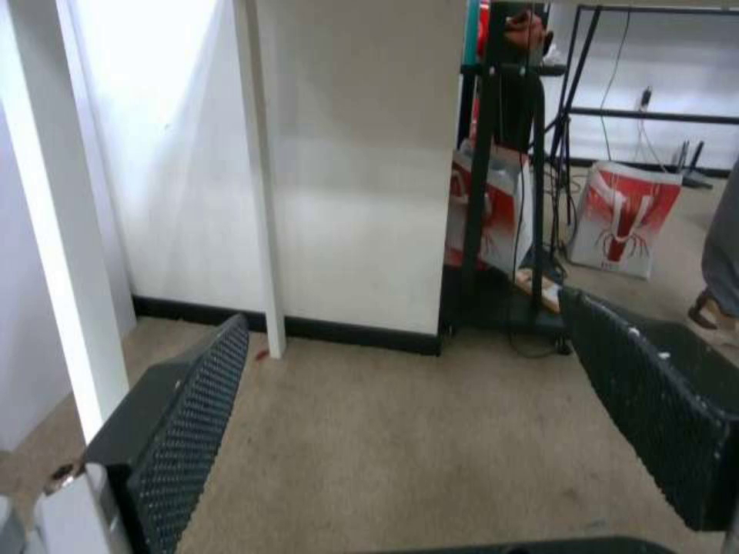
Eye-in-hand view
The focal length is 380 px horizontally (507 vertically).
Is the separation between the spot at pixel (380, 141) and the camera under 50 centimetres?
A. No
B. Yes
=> A. No
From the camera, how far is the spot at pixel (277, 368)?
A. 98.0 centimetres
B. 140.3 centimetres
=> A. 98.0 centimetres
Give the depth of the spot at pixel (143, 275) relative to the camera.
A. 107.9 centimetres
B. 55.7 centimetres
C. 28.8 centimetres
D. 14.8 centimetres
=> A. 107.9 centimetres
